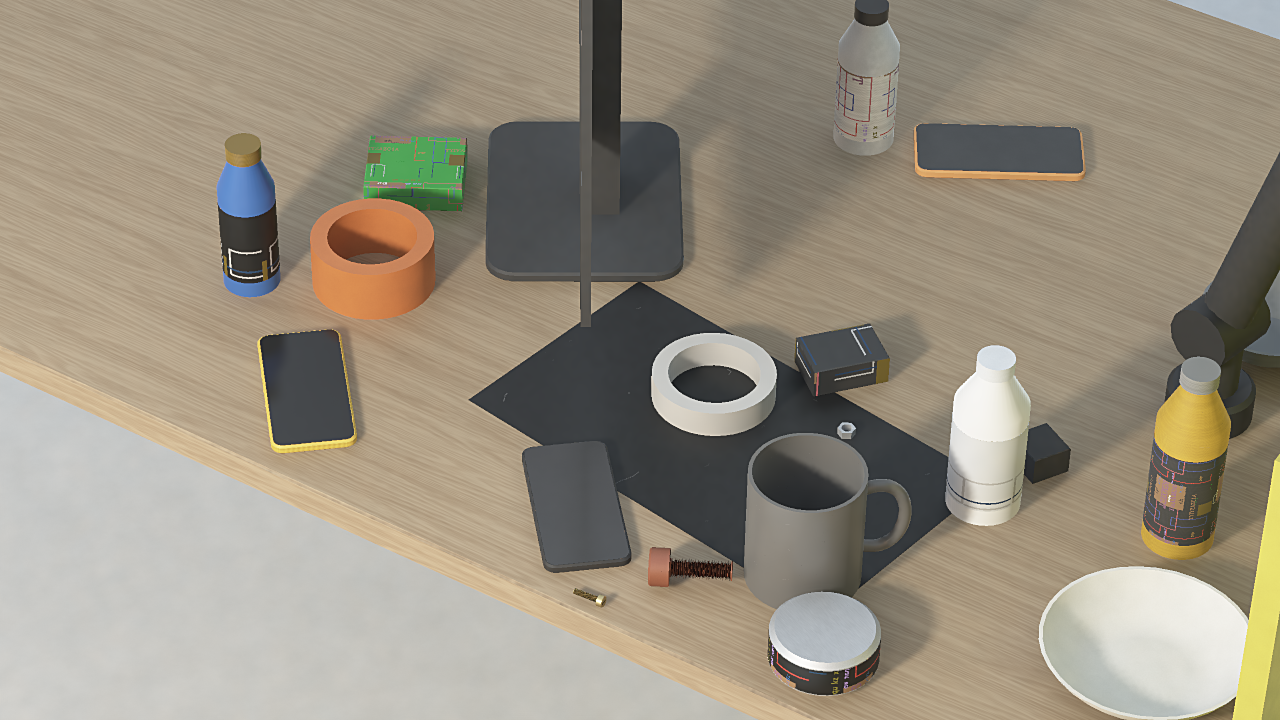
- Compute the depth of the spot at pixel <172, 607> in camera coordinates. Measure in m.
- 3.93 m
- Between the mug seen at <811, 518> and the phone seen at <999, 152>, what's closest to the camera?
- the mug
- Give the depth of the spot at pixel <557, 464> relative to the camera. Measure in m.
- 3.01 m
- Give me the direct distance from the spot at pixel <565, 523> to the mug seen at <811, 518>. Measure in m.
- 0.23 m
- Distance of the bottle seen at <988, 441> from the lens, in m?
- 2.91 m
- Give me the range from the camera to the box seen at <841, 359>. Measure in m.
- 3.08 m
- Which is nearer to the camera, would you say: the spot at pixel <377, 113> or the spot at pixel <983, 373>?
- the spot at pixel <983, 373>
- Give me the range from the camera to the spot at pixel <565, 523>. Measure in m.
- 2.95 m
